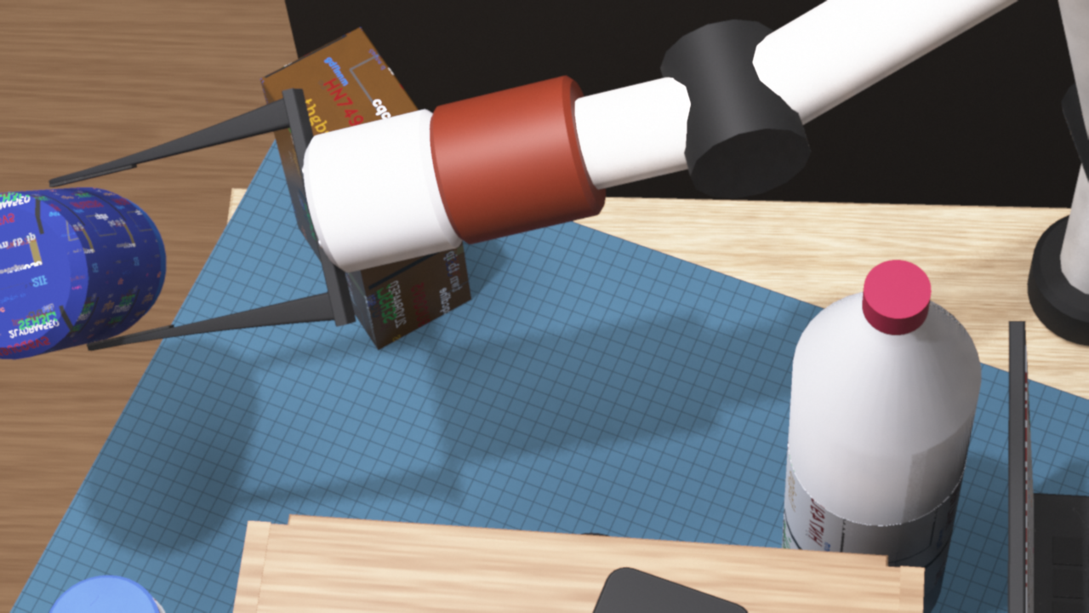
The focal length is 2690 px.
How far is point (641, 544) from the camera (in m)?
1.307
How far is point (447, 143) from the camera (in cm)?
122.8
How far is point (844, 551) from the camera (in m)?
1.343
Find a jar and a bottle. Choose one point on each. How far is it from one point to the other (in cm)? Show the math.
Jar: at (74, 268), depth ≈ 122.8 cm
Bottle: at (881, 426), depth ≈ 123.2 cm
Gap across the image ≈ 37.6 cm
Depth gap = 123.2 − 122.8 = 0.4 cm
Distance = √(gap across the image² + depth gap²) = √(37.6² + 0.4²) = 37.6 cm
